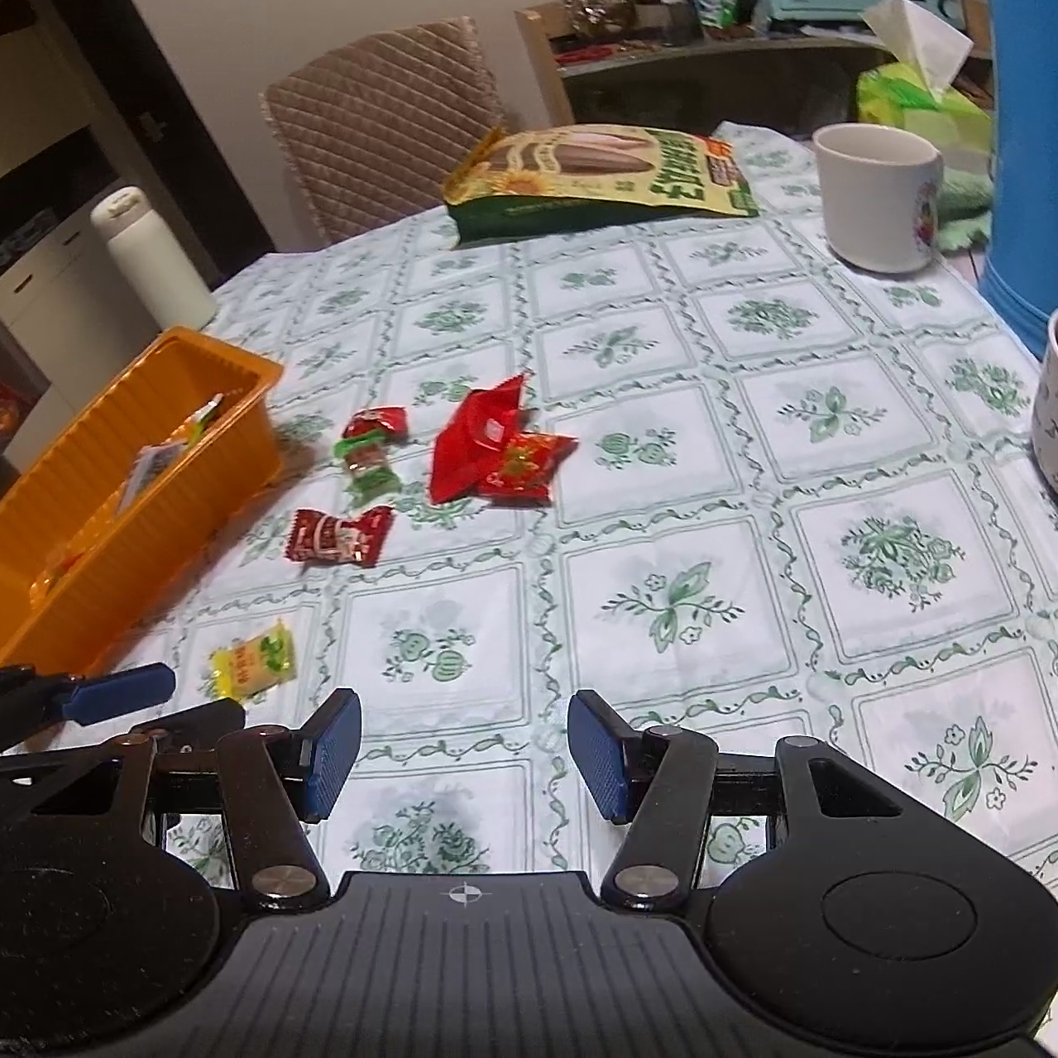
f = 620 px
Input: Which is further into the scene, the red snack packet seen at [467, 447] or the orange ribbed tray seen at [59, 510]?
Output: orange ribbed tray
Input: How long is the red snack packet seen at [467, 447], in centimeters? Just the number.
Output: 8.0
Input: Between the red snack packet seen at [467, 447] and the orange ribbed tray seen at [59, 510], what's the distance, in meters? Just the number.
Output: 0.354
